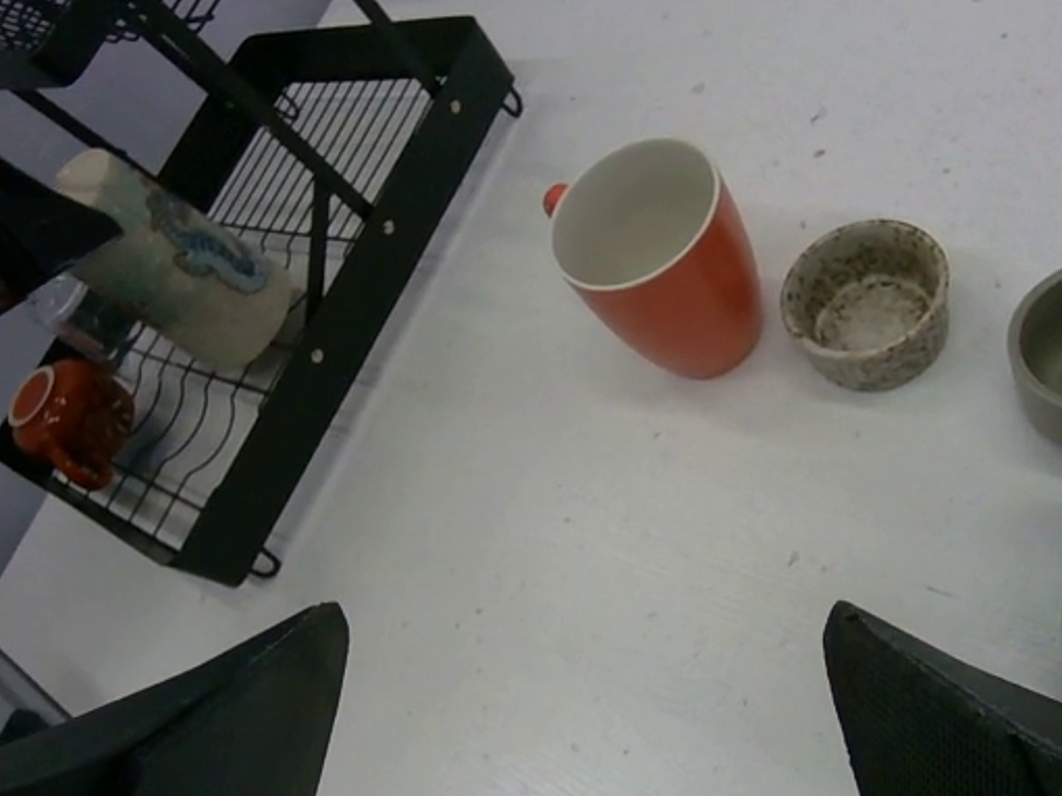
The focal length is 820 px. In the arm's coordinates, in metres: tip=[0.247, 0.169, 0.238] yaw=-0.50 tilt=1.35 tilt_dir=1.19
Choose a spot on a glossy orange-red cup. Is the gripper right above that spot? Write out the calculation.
Glossy orange-red cup: pixel (651, 246)
Going straight down, the gripper lands at: (848, 751)
Gap right in the picture ≈ -0.050 m
Gap up in the picture ≈ 0.234 m
Picture right, in the arm's axes = (cos(yaw), sin(yaw)) = (cos(-0.50), sin(-0.50)) = (0.878, -0.479)
Picture up, in the arm's axes = (-sin(yaw), cos(yaw)) = (0.479, 0.878)
Move = gap right · picture right + gap up · picture up = -0.050 · (0.878, -0.479) + 0.234 · (0.479, 0.878) = (0.068, 0.229) m
Goal = tip + move = (0.247, 0.169) + (0.068, 0.229) = (0.315, 0.398) m
Length of the move = √(0.068² + 0.229²) = 0.239 m
Lined up (within 0.02 m)? 0.239 ≥ 0.02, so no
